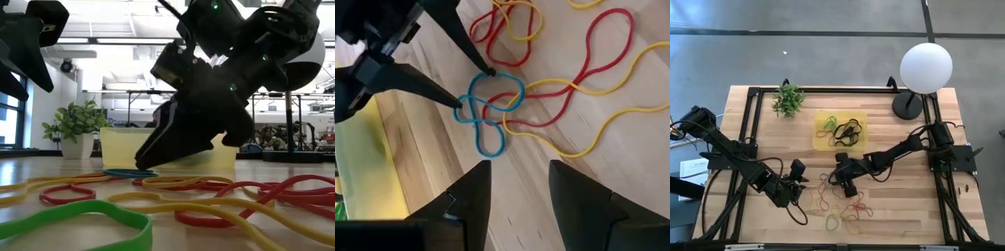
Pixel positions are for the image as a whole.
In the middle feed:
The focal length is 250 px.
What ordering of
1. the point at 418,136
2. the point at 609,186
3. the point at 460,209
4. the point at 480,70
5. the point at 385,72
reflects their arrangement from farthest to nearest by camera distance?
the point at 418,136 > the point at 480,70 > the point at 385,72 > the point at 609,186 > the point at 460,209

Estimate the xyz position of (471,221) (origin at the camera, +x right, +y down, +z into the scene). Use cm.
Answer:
(-0.8, 2.5, 6.5)

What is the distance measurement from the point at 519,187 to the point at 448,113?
0.104 metres

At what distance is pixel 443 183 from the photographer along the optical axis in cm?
22.7

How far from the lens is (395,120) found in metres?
0.286

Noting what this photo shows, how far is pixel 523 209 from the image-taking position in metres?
0.181

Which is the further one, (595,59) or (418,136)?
(418,136)

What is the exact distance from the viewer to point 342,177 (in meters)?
0.212

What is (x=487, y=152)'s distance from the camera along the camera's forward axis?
0.209 metres

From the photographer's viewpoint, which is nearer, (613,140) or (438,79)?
(613,140)

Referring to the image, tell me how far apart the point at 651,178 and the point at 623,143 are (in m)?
0.026

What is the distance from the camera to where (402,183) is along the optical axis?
260 mm

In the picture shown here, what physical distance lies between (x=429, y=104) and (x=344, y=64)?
0.217 meters

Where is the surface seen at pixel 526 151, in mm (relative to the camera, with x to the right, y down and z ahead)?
(19, 20, 189)

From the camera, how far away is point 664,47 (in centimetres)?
15.4

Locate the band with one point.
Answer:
(484, 116)

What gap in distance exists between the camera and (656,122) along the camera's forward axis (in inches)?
5.80

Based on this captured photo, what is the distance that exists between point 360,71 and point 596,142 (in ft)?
0.557
